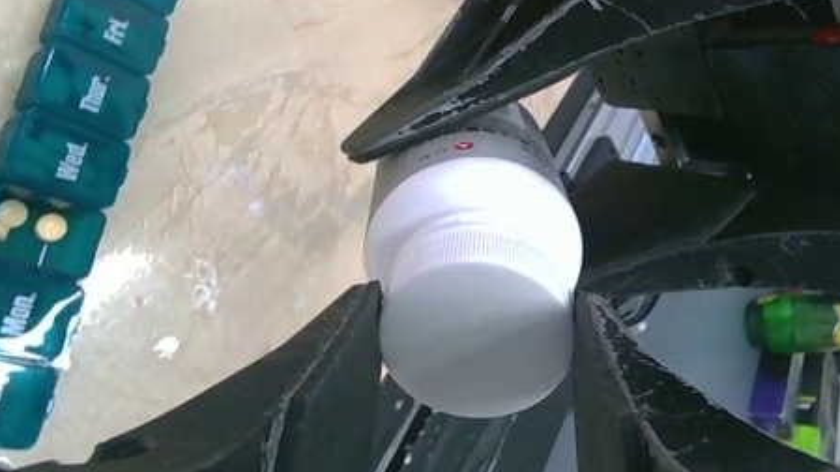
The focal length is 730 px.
the bottle at (x=472, y=233) est. width: 0.043 metres
longest side of the bottle at (x=472, y=233): 0.064 metres
depth at the bottle at (x=472, y=233): 0.140 metres
